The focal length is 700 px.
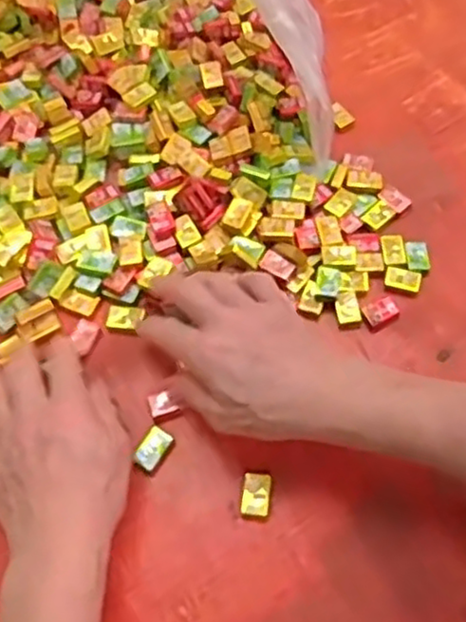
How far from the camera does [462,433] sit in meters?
0.38

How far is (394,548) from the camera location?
433mm

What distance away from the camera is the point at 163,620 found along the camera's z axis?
42.7 centimetres

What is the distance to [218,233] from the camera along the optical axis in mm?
522

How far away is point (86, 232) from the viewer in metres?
0.53

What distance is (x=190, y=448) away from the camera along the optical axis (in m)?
0.47

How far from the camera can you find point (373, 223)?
1.763ft

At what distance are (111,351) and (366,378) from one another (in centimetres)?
19.0

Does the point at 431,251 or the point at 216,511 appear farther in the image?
the point at 431,251

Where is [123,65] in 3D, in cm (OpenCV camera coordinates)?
(-9.3, -21.1, 59.3)

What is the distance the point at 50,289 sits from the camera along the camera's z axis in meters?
0.52

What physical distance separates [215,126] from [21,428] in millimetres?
275

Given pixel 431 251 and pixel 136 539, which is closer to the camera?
pixel 136 539

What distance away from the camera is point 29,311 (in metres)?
0.51

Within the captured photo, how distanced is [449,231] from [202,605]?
1.038 ft

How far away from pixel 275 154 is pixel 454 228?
15.5 centimetres

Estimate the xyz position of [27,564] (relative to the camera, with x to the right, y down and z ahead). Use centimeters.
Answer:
(-10.4, 12.9, 38.9)

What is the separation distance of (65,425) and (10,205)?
7.97 inches

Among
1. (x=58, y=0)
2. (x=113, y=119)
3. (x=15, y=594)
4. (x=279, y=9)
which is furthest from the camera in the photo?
(x=58, y=0)

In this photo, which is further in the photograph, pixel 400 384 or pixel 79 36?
pixel 79 36

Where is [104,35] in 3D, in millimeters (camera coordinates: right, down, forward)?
(-117, -252, 631)

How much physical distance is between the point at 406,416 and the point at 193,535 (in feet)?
0.51

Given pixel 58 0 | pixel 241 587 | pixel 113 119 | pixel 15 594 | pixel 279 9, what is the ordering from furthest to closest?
pixel 58 0
pixel 113 119
pixel 279 9
pixel 241 587
pixel 15 594
